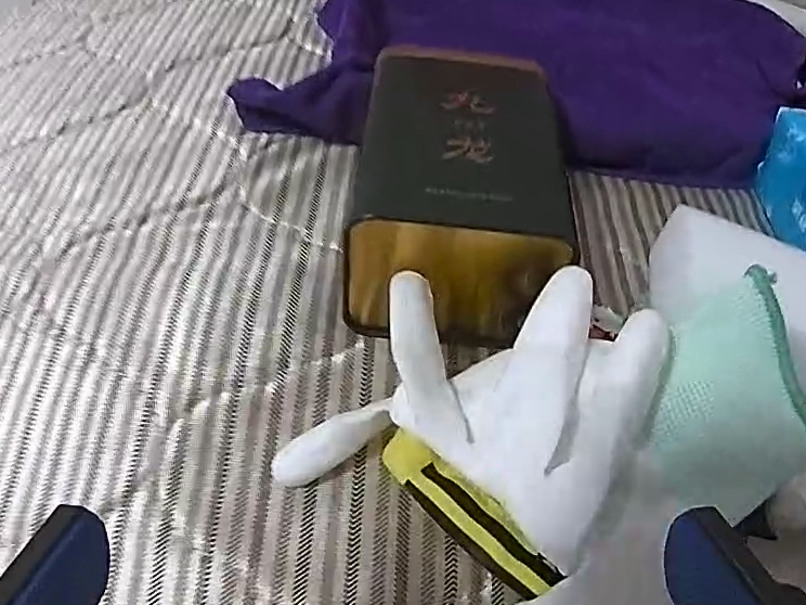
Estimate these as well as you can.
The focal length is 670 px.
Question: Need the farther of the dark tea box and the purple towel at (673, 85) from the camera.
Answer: the purple towel

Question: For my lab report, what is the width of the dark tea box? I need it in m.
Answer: 0.076 meters

